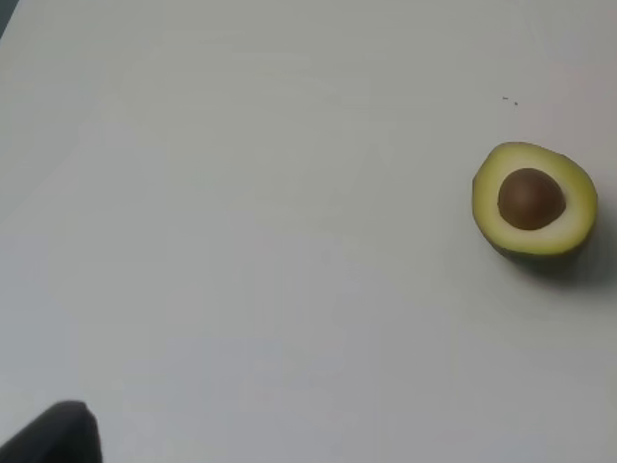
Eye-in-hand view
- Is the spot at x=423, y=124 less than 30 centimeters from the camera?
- No.
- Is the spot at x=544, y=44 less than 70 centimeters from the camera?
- Yes.
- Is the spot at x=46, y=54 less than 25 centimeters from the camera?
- No.
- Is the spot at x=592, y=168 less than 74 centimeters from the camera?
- Yes.
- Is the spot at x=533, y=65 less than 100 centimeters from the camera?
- Yes.
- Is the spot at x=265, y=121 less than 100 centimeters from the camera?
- Yes.
